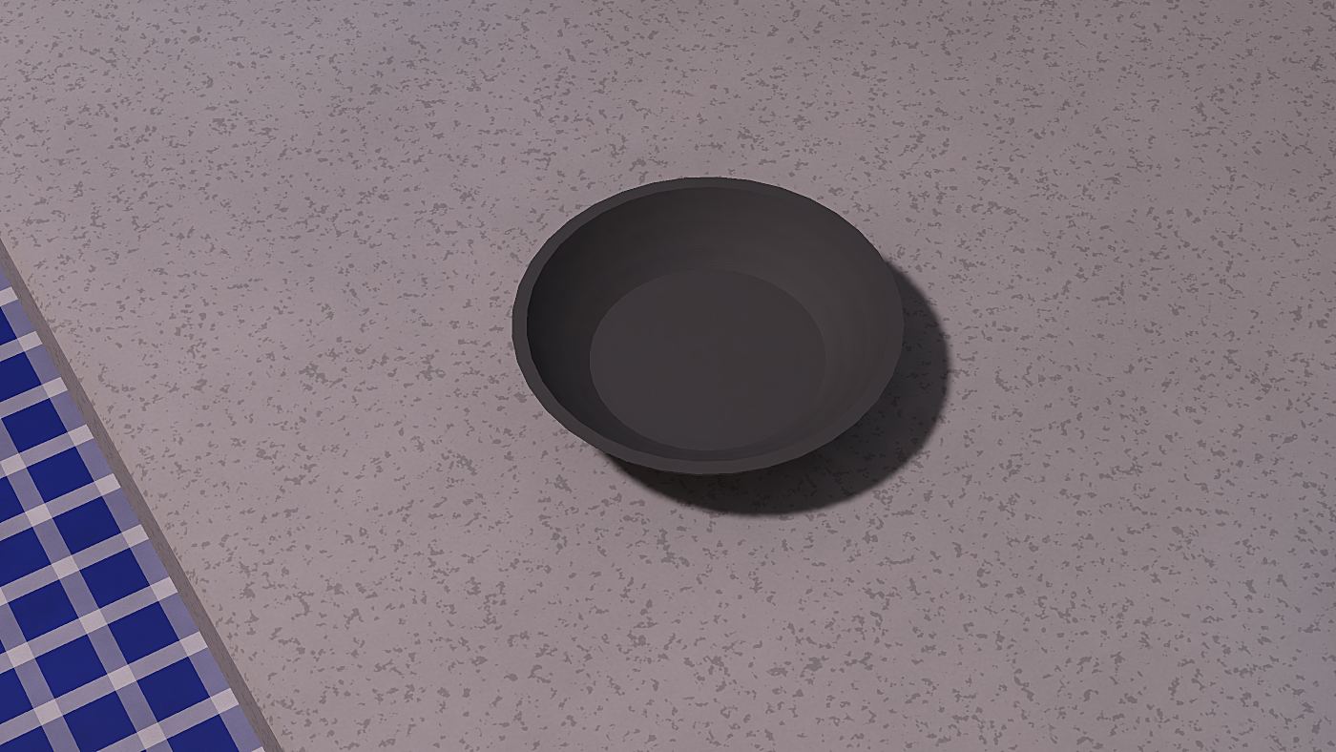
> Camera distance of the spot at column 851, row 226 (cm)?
48.2
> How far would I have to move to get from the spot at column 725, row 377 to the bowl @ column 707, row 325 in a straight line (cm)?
1.4
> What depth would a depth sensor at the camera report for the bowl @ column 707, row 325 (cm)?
48.2
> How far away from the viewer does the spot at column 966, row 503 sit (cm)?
45.7
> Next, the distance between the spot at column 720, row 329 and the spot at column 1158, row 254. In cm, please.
9.7
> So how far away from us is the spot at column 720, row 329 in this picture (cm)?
48.1
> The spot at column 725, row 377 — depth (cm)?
47.3
